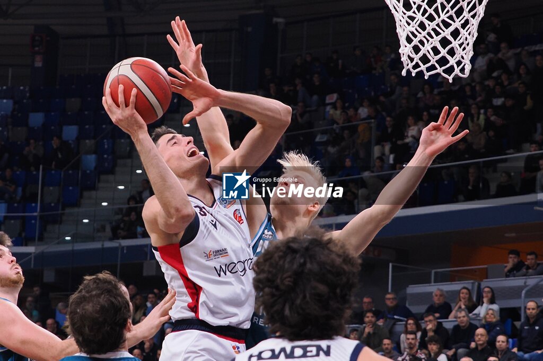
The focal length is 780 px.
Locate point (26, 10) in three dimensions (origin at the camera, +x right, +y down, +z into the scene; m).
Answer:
(-6.63, -4.62, 21.06)

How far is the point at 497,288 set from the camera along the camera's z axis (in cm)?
1127

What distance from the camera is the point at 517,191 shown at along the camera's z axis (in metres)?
11.9

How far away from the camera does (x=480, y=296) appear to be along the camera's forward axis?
38.1 ft

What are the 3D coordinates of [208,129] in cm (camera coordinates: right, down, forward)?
(-34, -27, 419)

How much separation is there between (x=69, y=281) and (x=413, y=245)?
6884 millimetres

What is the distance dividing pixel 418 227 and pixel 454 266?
8.91ft

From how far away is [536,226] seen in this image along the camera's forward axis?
45.0 ft

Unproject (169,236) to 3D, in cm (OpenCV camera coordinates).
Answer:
(-46, 25, 348)

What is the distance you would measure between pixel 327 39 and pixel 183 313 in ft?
54.8

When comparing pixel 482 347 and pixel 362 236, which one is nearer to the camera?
pixel 362 236

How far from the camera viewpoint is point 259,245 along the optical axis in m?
3.92

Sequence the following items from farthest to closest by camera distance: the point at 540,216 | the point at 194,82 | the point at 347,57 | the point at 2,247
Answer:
1. the point at 347,57
2. the point at 540,216
3. the point at 2,247
4. the point at 194,82

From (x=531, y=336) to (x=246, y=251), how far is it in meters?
6.79

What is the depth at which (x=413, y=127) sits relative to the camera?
13484mm

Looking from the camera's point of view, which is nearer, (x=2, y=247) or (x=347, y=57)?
(x=2, y=247)

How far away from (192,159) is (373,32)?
16.1 metres

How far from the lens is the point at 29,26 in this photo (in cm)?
2183

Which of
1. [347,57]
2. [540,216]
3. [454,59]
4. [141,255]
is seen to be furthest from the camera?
[347,57]

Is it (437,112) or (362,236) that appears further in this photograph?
(437,112)

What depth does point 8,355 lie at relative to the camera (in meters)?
3.82

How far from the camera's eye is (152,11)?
763 inches

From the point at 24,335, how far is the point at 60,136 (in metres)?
15.7
